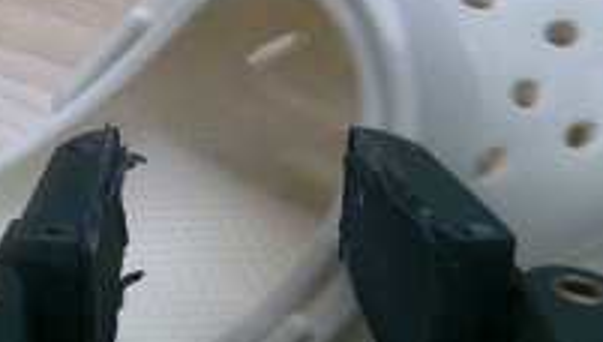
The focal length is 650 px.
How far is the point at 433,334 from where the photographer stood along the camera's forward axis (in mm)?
78

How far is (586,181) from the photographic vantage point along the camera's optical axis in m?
0.160

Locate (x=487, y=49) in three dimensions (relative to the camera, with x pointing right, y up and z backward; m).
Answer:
(0.042, 0.028, -0.159)

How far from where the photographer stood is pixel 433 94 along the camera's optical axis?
0.118 meters

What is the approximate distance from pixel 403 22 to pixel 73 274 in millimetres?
82

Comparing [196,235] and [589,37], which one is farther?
[196,235]

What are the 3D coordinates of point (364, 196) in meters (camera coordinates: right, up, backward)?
(0.008, -0.004, -0.095)

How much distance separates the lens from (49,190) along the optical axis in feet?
0.263

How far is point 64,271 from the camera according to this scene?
7.0 centimetres

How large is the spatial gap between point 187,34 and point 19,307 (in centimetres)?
10.3

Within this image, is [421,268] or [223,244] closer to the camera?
[421,268]

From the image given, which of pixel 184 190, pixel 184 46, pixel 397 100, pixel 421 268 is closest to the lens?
pixel 421 268

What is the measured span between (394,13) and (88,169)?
67 mm

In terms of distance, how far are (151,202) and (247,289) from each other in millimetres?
42

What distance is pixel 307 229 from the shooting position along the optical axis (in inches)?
8.21

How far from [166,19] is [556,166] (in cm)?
9.5

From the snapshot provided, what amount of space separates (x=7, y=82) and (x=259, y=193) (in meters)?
0.104

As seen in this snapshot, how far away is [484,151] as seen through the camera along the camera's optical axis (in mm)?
153

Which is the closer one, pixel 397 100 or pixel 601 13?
pixel 397 100

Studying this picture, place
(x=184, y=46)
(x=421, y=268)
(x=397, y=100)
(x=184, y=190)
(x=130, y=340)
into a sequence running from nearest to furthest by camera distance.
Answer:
(x=421, y=268) → (x=397, y=100) → (x=184, y=46) → (x=130, y=340) → (x=184, y=190)

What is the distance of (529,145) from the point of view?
15.8 centimetres

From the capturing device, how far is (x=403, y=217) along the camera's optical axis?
0.273 ft

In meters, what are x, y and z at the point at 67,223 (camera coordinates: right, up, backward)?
(-0.027, -0.006, -0.073)
